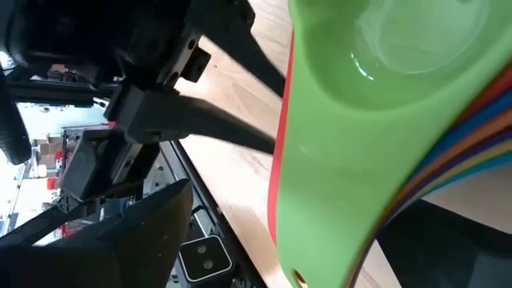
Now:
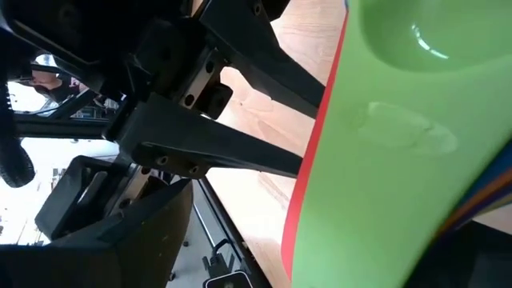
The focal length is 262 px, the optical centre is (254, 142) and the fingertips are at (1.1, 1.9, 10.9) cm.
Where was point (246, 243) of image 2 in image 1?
[220, 208]
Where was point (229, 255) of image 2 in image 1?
[203, 220]
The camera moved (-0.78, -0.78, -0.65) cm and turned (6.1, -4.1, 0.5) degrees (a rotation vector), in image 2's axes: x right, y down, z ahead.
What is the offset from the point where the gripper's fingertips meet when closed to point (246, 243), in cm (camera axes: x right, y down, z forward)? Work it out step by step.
Same point in image 1: (220, 208)
Lens distortion: small
With the camera's turn undone = (220, 208) rotated by (-6.1, 4.1, -0.5) degrees = (239, 238)
Disparity in x = 239 - 246 = -7 px, too small to triangulate
Depth by eye ≈ 29.9 cm
Right of the camera = (x - centre x) * depth / focal length = (246 - 254) * 29.9 / 262 = -0.9 cm
Down from the camera = (y - centre y) * depth / focal length = (243 - 142) * 29.9 / 262 = 11.5 cm
From the fingertips = (right, down, depth) - fingertips = (-0.9, 11.5, 29.9) - (1.1, 1.9, 10.9) = (-2.0, 9.6, 19.0) cm
Between the fingers? no
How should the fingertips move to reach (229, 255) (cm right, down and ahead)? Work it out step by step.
Same point in image 1: (203, 220)
Lens distortion: small
With the camera's turn undone = (203, 220) rotated by (-6.1, 4.1, -0.5) degrees = (221, 251)
Disparity in x = 221 - 229 = -8 px, too small to triangulate
Depth by eye ≈ 30.6 cm
Right of the camera = (x - centre x) * depth / focal length = (229 - 254) * 30.6 / 262 = -2.9 cm
Down from the camera = (y - centre y) * depth / focal length = (255 - 142) * 30.6 / 262 = 13.2 cm
From the fingertips = (right, down, depth) - fingertips = (-2.9, 13.2, 30.6) - (1.1, 1.9, 10.9) = (-4.0, 11.3, 19.7) cm
Between the fingers? no
